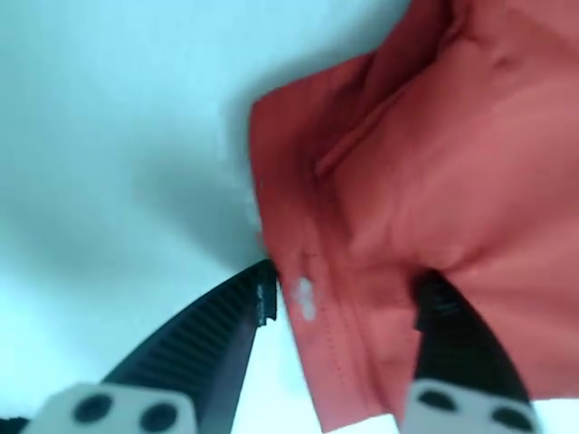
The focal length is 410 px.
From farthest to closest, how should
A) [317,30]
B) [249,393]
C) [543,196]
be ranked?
[249,393], [543,196], [317,30]

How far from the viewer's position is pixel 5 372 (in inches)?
5.68

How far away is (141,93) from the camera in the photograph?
3.87 inches

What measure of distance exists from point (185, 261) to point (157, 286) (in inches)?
0.51

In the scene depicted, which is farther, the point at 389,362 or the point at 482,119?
the point at 389,362

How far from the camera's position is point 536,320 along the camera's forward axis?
131 mm

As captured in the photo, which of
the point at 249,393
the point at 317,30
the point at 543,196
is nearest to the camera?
the point at 317,30

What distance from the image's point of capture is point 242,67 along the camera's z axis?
95 mm

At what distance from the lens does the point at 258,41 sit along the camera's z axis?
0.09m

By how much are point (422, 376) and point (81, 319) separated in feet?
0.35

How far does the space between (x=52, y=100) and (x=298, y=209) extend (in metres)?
0.07

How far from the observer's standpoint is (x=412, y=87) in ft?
0.32

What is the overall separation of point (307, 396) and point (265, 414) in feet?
0.06

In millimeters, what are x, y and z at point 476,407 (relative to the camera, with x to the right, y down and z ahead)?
(33, 35, 75)

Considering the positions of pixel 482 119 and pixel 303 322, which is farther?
pixel 303 322

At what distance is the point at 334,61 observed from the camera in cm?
9.5

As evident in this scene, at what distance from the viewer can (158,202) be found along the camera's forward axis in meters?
0.11

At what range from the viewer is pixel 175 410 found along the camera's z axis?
7.3 centimetres

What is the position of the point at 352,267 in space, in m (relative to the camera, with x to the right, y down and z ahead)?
(0.016, 0.015, 0.122)

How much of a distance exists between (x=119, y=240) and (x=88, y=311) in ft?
0.10

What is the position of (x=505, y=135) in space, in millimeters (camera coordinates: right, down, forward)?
(52, -21, 104)

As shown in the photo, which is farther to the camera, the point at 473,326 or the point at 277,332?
the point at 277,332

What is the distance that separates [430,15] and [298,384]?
119mm
